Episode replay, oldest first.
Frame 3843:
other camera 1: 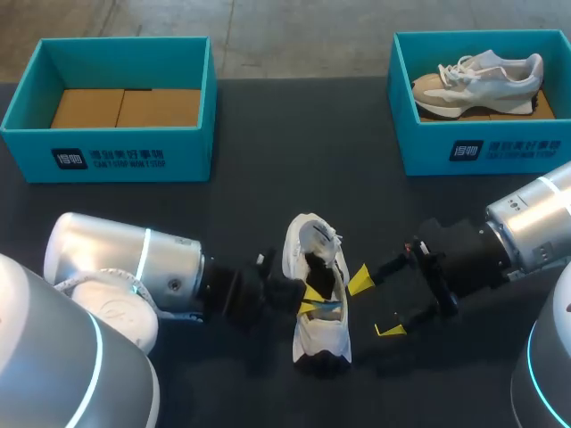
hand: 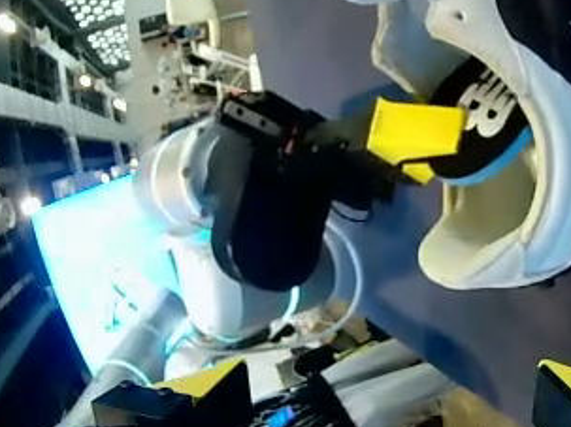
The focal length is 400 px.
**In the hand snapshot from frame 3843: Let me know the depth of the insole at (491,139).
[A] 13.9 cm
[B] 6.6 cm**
A

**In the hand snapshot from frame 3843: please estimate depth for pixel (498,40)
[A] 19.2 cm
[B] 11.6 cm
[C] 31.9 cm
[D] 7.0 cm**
B

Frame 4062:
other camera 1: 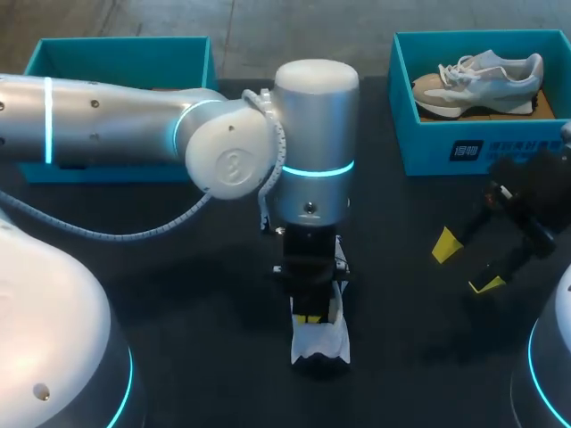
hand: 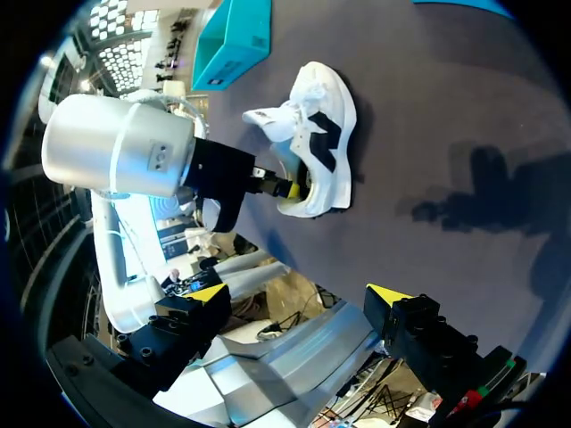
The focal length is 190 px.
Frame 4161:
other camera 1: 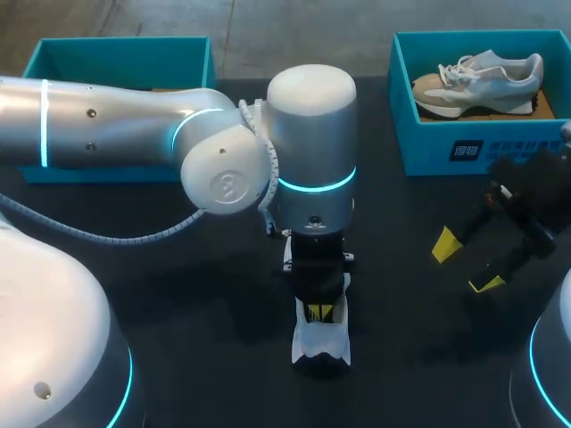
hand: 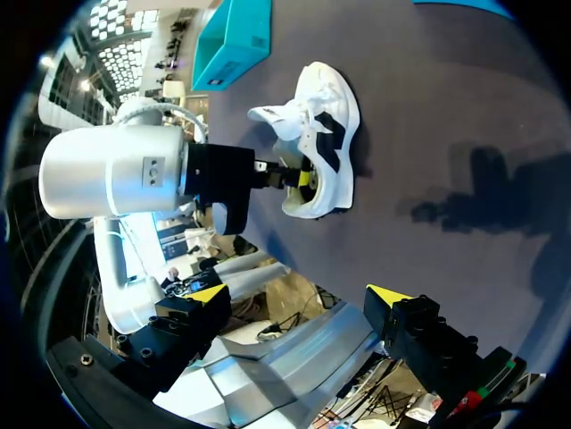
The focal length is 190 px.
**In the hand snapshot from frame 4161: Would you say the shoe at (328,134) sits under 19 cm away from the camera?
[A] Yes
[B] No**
B

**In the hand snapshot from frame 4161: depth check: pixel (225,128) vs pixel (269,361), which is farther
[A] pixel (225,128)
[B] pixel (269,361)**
A

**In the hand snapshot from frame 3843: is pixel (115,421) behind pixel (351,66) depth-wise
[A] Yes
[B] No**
B

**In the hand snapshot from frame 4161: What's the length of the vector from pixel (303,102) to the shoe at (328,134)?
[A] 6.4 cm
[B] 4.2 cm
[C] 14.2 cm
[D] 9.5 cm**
A

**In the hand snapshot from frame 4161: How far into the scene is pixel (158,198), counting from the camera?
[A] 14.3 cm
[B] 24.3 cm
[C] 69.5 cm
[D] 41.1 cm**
A

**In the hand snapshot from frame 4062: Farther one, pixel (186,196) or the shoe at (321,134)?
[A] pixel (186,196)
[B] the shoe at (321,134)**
A

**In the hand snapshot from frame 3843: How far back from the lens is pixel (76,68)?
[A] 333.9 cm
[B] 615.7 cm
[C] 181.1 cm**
B

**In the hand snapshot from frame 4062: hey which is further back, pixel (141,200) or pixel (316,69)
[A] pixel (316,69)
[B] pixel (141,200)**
B

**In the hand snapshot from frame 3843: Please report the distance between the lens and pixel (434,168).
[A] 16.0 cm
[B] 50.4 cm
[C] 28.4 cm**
A

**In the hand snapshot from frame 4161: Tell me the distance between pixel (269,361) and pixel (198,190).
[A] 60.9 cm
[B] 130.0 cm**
A

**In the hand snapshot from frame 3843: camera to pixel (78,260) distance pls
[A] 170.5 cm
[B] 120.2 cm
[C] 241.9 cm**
A

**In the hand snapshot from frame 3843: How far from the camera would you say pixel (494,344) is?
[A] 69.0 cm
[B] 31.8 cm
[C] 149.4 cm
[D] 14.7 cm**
B

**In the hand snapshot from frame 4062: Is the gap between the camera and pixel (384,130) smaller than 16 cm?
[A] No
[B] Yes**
A

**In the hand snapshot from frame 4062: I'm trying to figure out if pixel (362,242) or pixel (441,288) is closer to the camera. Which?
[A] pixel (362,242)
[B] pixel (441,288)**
B

